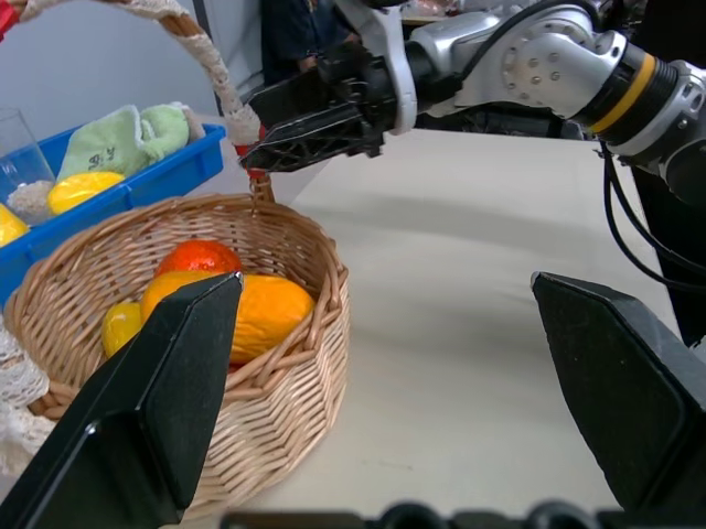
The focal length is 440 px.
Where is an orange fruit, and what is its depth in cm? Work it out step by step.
Pixel: (196, 254)
Endpoints: (165, 258), (236, 254)
Apparent span = √((236 − 165)² + (258 − 254)²) = 71 px
True span ≈ 5.0 cm
Depth = focal length × true span / apparent span = 440 × 5.0 / 71 = 31.0 cm
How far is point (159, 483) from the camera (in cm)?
6.6
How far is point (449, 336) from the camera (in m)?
0.337
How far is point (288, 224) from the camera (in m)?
0.314
